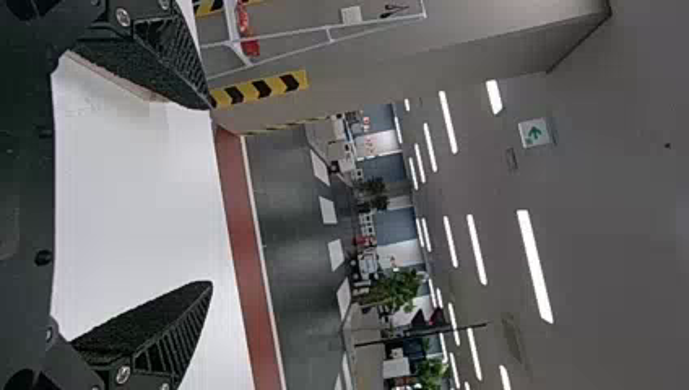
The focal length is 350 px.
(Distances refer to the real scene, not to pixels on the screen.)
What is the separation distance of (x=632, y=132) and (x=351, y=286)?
7.500m

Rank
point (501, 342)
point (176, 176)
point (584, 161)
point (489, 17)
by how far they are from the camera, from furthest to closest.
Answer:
point (501, 342), point (584, 161), point (489, 17), point (176, 176)

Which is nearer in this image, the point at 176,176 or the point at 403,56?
the point at 176,176

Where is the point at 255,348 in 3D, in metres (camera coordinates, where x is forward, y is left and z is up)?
(2.680, 0.716, -1.184)

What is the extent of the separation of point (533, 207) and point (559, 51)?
1.728m

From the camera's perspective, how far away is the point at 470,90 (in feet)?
16.599

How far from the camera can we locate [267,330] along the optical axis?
9.832ft

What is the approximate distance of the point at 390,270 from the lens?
9.445 meters

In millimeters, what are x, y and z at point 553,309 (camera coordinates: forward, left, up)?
(3754, -2182, -1245)

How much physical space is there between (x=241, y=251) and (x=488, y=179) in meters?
3.698

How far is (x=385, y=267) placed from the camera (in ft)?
31.231

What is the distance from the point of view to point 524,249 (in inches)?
167.29

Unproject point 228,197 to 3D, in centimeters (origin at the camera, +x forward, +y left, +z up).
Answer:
(277.1, 95.5, -3.1)

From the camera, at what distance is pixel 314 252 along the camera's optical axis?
5459mm

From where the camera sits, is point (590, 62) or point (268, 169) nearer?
point (590, 62)

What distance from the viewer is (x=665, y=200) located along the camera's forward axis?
201.7cm

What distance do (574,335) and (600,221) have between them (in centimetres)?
142.9

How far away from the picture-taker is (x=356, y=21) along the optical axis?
7.346ft

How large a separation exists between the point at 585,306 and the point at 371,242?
6636mm

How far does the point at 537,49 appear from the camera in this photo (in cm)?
247.5

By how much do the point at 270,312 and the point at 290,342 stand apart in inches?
22.69

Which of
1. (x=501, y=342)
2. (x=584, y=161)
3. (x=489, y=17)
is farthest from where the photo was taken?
(x=501, y=342)

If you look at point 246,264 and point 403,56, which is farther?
point 246,264
